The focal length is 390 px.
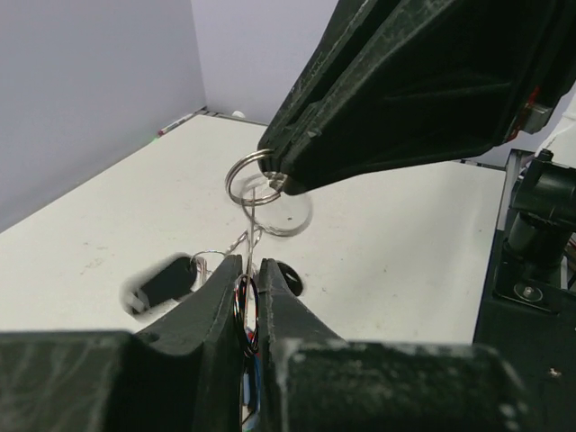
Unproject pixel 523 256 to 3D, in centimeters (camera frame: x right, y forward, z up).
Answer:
(30.3, 51.6, -5.2)

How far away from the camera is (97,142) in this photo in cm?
79.7

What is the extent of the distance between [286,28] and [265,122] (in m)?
0.236

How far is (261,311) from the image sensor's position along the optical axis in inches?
3.63

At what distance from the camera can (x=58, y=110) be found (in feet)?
2.288

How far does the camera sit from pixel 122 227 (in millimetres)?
623

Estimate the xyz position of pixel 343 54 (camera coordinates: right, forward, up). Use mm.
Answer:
(16, 117, 48)

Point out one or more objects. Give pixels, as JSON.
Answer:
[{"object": "blue tag", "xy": [247, 388]}, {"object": "black-tagged key", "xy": [161, 283]}, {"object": "keyring", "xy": [250, 238]}]

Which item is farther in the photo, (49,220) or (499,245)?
(49,220)

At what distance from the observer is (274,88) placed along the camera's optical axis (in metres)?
0.936

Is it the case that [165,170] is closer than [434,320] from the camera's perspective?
No

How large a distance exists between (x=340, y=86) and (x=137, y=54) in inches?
33.33

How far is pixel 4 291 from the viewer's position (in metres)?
0.513

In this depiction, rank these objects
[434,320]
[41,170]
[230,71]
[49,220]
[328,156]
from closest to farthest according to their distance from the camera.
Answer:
1. [328,156]
2. [434,320]
3. [49,220]
4. [41,170]
5. [230,71]

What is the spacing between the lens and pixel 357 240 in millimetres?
581

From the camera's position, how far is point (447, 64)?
11.9 centimetres

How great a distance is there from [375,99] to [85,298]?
1.662ft

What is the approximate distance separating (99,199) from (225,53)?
0.488m
